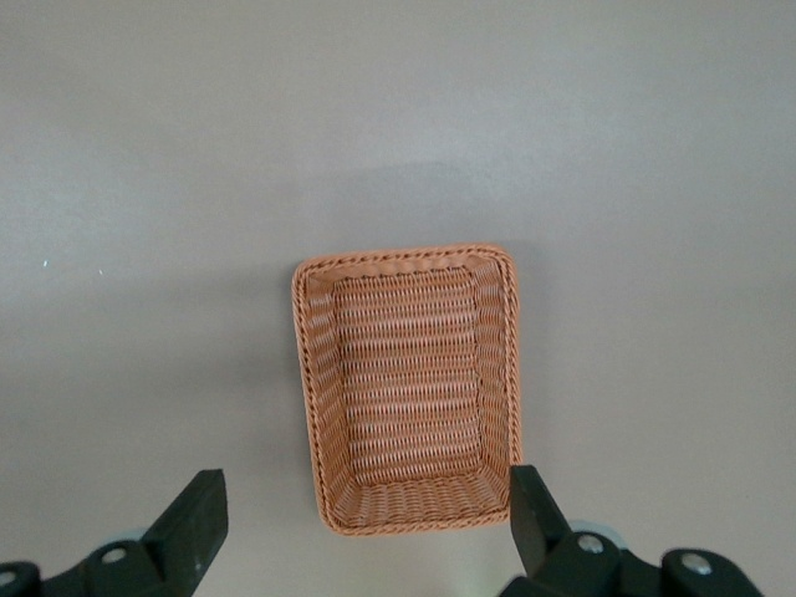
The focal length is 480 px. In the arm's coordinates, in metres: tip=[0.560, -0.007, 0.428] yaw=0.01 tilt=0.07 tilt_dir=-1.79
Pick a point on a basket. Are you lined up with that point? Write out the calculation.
Basket: at (407, 332)
Spot straight below the gripper: (393, 288)
Offset right in the image ~ 0.016 m
Offset up in the image ~ -0.054 m
Image right, in the arm's axes = (cos(yaw), sin(yaw)) = (cos(0.01), sin(0.01)) = (1.000, 0.010)
Image up, in the arm's axes = (-sin(yaw), cos(yaw)) = (-0.010, 1.000)
Move = offset right * image right + offset up * image up = 0.016 * (1.000, 0.010) + (-0.054) * (-0.010, 1.000) = (0.017, -0.054) m
New position = tip + move = (0.560, -0.007) + (0.017, -0.054) = (0.577, -0.061) m
Distance to move = sqrt(0.017**2 + (-0.054)**2) = 0.057 m
Lined up (within 0.02 m)? 0.057 >= 0.02, so no
